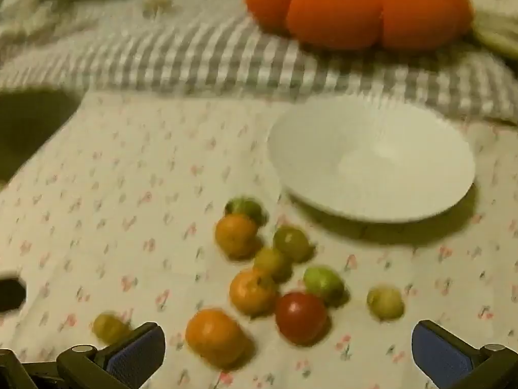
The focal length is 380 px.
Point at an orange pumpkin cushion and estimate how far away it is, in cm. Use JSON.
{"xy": [329, 6], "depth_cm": 43.2}
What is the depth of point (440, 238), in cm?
33.6
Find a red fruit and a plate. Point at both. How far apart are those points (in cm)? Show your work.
Red fruit: at (301, 314), depth ≈ 26.3 cm
Plate: at (358, 158), depth ≈ 41.2 cm
Offset across the image ≈ 15.5 cm
Depth offset = 41.2 − 26.3 = 14.9 cm
Straight-line distance = √(offset across the image² + depth offset²) = √(15.5² + 14.9²) = 21.5 cm
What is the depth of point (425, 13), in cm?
42.4
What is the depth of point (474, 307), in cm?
28.5
